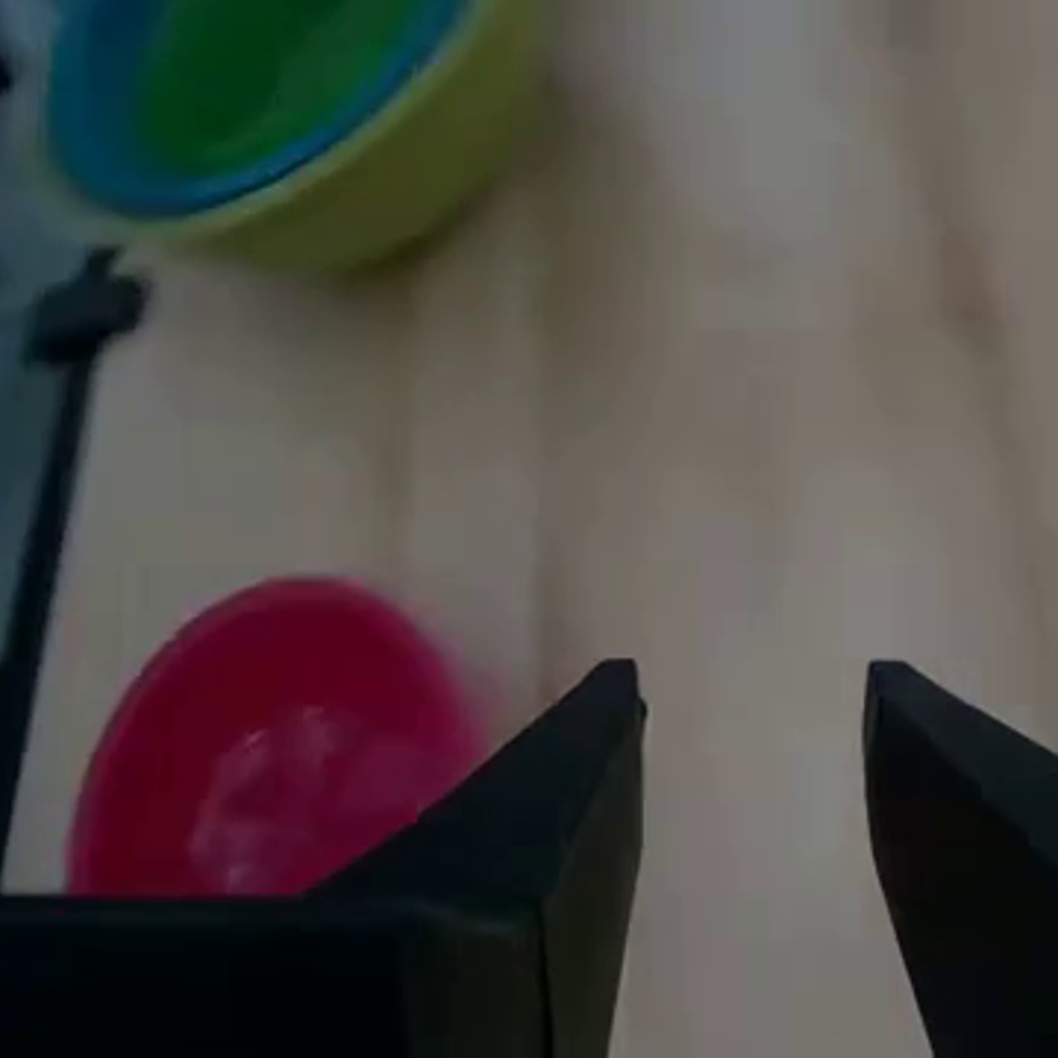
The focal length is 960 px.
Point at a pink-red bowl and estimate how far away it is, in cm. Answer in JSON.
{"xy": [263, 753], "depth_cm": 26.3}
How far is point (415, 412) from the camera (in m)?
0.32
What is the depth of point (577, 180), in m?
0.33
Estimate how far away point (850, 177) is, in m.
0.29
